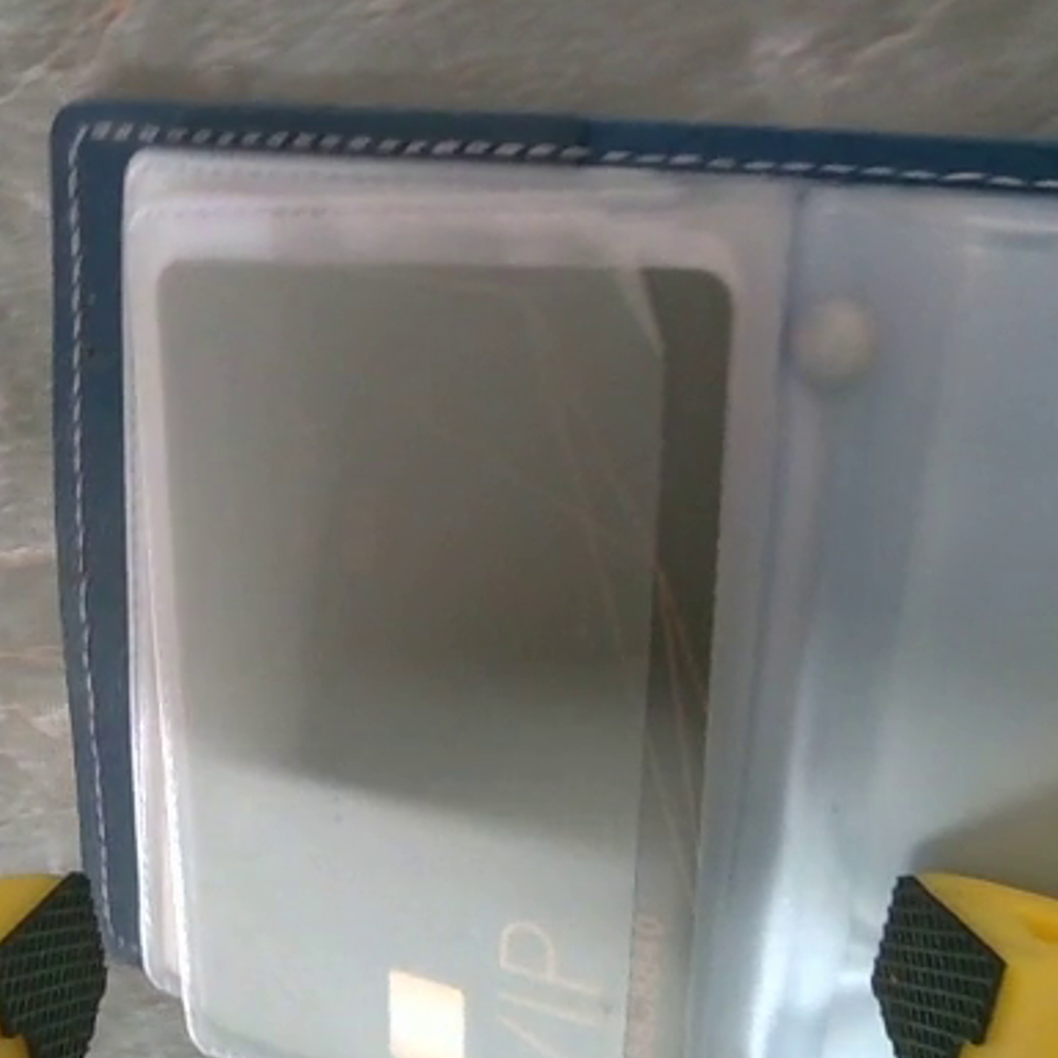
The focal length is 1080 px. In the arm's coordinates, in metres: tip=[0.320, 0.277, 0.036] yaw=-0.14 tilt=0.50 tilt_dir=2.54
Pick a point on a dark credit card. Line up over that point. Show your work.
Dark credit card: pixel (421, 583)
Going straight down, the gripper lands at: (547, 853)
Offset right in the image ≈ -0.014 m
Offset up in the image ≈ 0.026 m
Image right, in the arm's axes = (cos(yaw), sin(yaw)) = (cos(-0.14), sin(-0.14)) = (0.990, -0.140)
Image up, in the arm's axes = (-sin(yaw), cos(yaw)) = (0.140, 0.990)
Move = offset right × image right + offset up × image up = -0.014 × (0.990, -0.140) + 0.026 × (0.140, 0.990) = (-0.010, 0.028) m
Target = tip + move = (0.320, 0.277) + (-0.010, 0.028) = (0.310, 0.305) m
Distance to move = √((-0.010)² + 0.028²) = 0.030 m
Lined up to begin with (within 0.02 m)? 0.030 ≥ 0.02, so no
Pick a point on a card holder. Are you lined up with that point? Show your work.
Card holder: pixel (86, 556)
Going straight down, the gripper lands at: (547, 853)
Offset right in the image ≈ -0.061 m
Offset up in the image ≈ 0.022 m
Image right, in the arm's axes = (cos(yaw), sin(yaw)) = (cos(-0.14), sin(-0.14)) = (0.990, -0.140)
Image up, in the arm's axes = (-sin(yaw), cos(yaw)) = (0.140, 0.990)
Move = offset right × image right + offset up × image up = -0.061 × (0.990, -0.140) + 0.022 × (0.140, 0.990) = (-0.057, 0.030) m
Target = tip + move = (0.320, 0.277) + (-0.057, 0.030) = (0.263, 0.307) m
Distance to move = √((-0.057)² + 0.030²) = 0.064 m
Lined up (within 0.02 m)? 0.064 ≥ 0.02, so no
